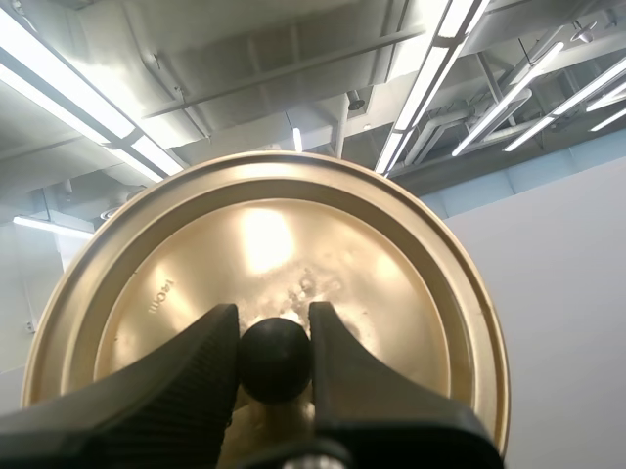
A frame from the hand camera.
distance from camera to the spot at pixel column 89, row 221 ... 3.76m
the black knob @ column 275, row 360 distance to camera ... 0.12m
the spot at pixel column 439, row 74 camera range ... 2.44m
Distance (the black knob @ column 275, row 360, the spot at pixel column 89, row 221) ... 4.30m
